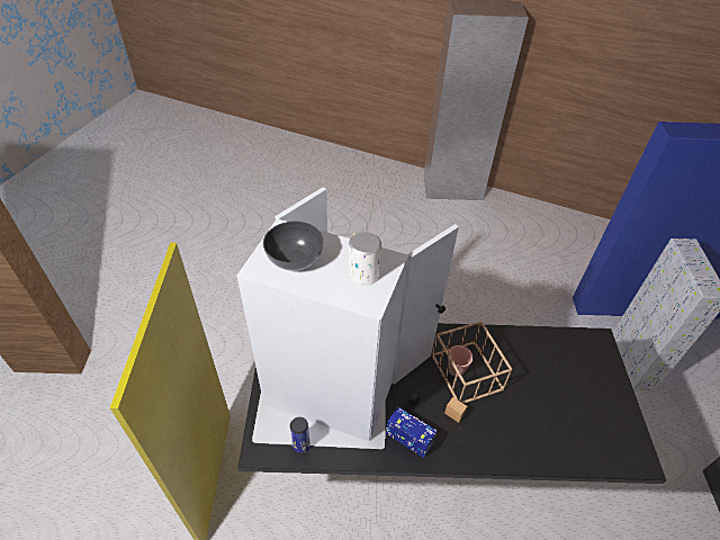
From the block at (456, 410) to the can at (299, 434) it is 0.49 metres.
Seen from the camera, the box at (411, 431) lies at a depth of 1.60 metres.
The box at (411, 431) and the point at (648, 529) sit about 1.38 metres from each other.
Straight-line distance, the point at (413, 343) to the point at (410, 277): 0.36 metres.
